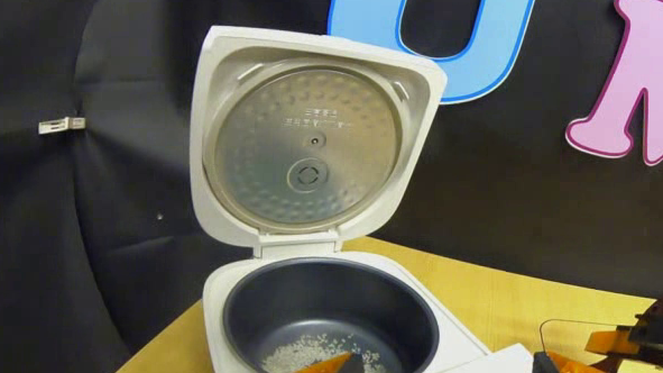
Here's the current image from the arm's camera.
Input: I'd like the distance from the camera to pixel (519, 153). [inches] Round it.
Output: 20
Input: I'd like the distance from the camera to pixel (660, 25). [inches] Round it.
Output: 12
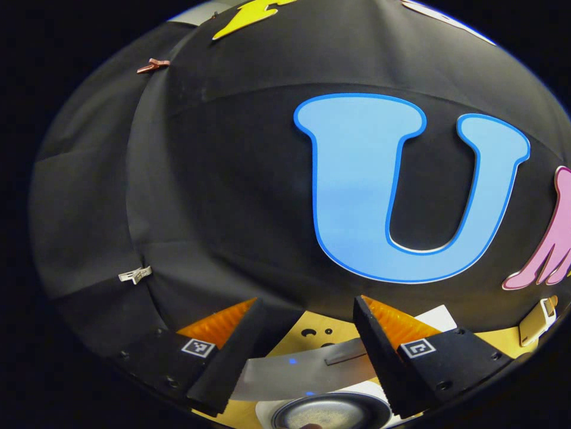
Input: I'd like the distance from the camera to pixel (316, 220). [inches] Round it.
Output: 12
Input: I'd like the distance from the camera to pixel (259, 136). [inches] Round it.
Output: 11
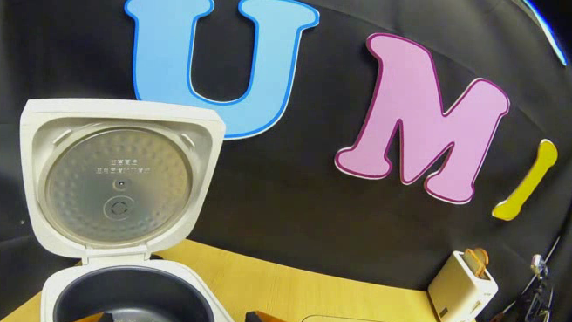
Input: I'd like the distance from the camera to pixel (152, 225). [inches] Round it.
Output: 14
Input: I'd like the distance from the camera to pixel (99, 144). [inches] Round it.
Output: 10
